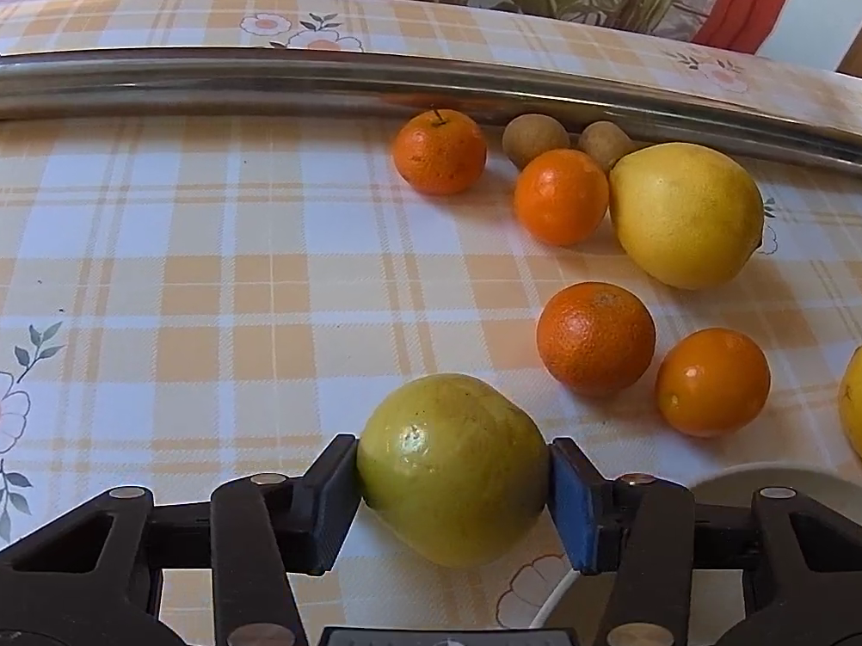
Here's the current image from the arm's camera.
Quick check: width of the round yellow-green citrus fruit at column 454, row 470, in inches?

1.7 in.

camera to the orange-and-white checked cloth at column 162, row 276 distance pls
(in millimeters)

196 mm.

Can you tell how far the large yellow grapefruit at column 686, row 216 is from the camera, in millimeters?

212 mm.

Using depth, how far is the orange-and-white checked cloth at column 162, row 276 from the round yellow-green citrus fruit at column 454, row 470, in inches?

4.9 in.

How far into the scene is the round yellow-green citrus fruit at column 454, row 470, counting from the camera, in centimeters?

12.6 cm.

